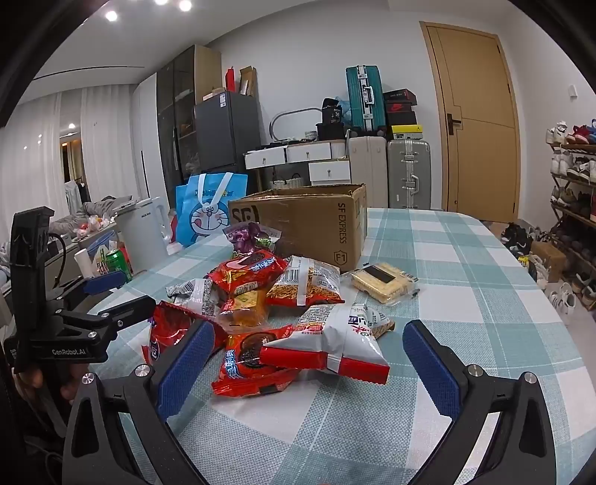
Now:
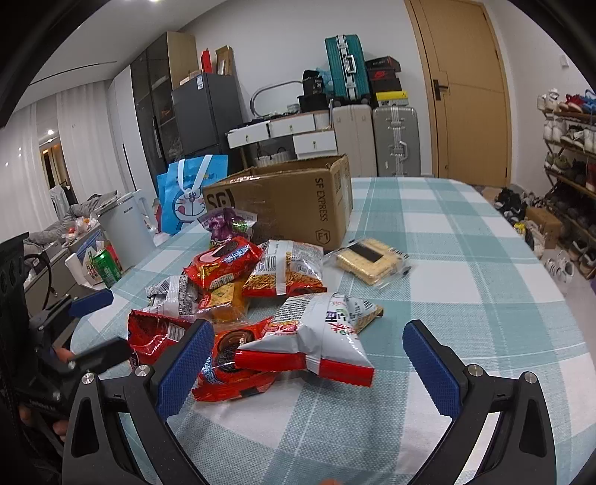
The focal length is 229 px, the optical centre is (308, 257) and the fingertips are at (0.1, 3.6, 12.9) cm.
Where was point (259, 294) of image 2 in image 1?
[281, 303]
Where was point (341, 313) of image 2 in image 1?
[361, 317]
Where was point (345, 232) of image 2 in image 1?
[360, 256]
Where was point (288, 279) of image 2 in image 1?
[308, 292]
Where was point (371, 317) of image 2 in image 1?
[384, 329]
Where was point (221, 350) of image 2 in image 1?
[244, 349]
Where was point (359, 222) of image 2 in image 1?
[372, 249]
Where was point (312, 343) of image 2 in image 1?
[336, 342]
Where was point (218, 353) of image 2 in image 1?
[241, 351]
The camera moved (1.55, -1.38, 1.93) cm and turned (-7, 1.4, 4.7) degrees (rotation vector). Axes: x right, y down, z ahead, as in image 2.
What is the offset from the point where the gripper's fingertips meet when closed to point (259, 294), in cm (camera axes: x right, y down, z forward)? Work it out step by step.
In image 1: (281, 303)
Lens distortion: small
With the camera's turn undone = (281, 303) rotated by (7, -1.4, -4.7) degrees = (279, 277)
Shift in x = 279 - 259 = 20 px
Pixels from centre = 279 - 308 = -29 px
Depth = (focal length * move right - pixels from centre * move ahead) / shift = (229 * 1.55 - (-29) * 1.93) / 20 = (354.95 - (-55.97)) / 20 = 410.92 / 20 = 20.5 cm
Right of the camera = (x - centre x) * depth / focal length = (259 - 308) * 20.5 / 229 = -4.4 cm
Down from the camera = (y - centre y) * depth / focal length = (294 - 257) * 20.5 / 229 = 3.3 cm
Offset = (right, down, depth) - fingertips = (-4.4, 3.3, 20.5) - (0.1, 3.6, 12.9) = (-4.5, -0.3, 7.6) cm
Is that point where the fingertips would close? no
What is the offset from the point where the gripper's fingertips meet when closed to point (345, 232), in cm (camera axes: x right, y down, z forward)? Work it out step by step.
In image 1: (360, 256)
Lens distortion: small
With the camera's turn undone = (360, 256) rotated by (7, -1.4, -4.7) degrees = (353, 224)
Shift in x = 353 - 345 = 8 px, too small to triangulate
Depth: about 32.1 cm
Right of the camera = (x - centre x) * depth / focal length = (345 - 308) * 32.1 / 229 = 5.2 cm
Down from the camera = (y - centre y) * depth / focal length = (232 - 257) * 32.1 / 229 = -3.5 cm
Offset = (right, down, depth) - fingertips = (5.2, -3.5, 32.1) - (0.1, 3.6, 12.9) = (5.1, -7.1, 19.2) cm
Is that point where the fingertips would close? no
